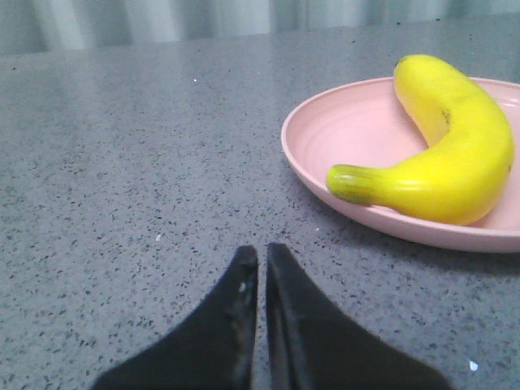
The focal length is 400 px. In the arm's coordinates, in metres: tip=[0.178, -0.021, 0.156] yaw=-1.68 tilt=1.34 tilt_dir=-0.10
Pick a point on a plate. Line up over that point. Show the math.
Plate: pixel (341, 137)
Spot straight below the gripper: below the image
Error right in the image ≈ 0.063 m
Error up in the image ≈ 0.188 m
Image right, in the arm's axes = (cos(yaw), sin(yaw)) = (cos(-1.68), sin(-1.68)) = (-0.109, -0.994)
Image up, in the arm's axes = (-sin(yaw), cos(yaw)) = (0.994, -0.109)
Move = error right · image right + error up · image up = 0.063 · (-0.109, -0.994) + 0.188 · (0.994, -0.109) = (0.180, -0.083) m
New position = tip + move = (0.178, -0.021) + (0.180, -0.083) = (0.358, -0.104) m
Distance to move = √(0.180² + (-0.083)²) = 0.198 m
Already lined up (within 0.02 m)? 0.198 ≥ 0.02, so no
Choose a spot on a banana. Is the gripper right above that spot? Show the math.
Banana: pixel (451, 154)
Spot straight below the gripper: below the image
Error right in the image ≈ 0.094 m
Error up in the image ≈ 0.091 m
Image right, in the arm's axes = (cos(yaw), sin(yaw)) = (cos(-1.68), sin(-1.68)) = (-0.109, -0.994)
Image up, in the arm's axes = (-sin(yaw), cos(yaw)) = (0.994, -0.109)
Move = error right · image right + error up · image up = 0.094 · (-0.109, -0.994) + 0.091 · (0.994, -0.109) = (0.080, -0.103) m
New position = tip + move = (0.178, -0.021) + (0.080, -0.103) = (0.258, -0.124) m
Distance to move = √(0.080² + (-0.103)²) = 0.130 m
Lined up (within 0.02 m)? 0.130 ≥ 0.02, so no
